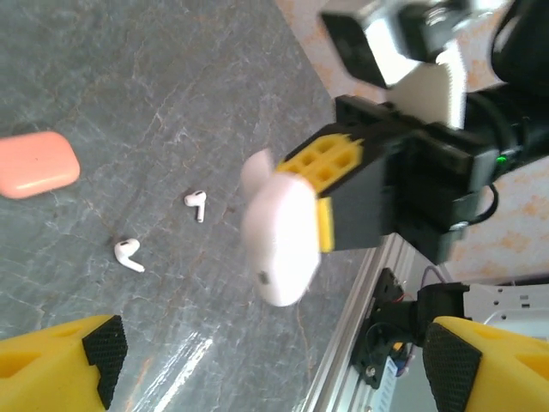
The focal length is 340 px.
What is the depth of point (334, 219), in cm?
16.7
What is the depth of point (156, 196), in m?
0.33
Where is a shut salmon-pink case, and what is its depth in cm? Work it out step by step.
Pixel: (34, 164)
Opposite edges: (32, 133), (42, 192)
Size in the image = sqrt((42 - 32)^2 + (192 - 133)^2) = 60 px
Actual size ≈ 4.6 cm
Distance = focal length * actual size / size in the image = 340 * 4.6 / 60 = 26.1 cm
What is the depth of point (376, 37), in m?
0.14
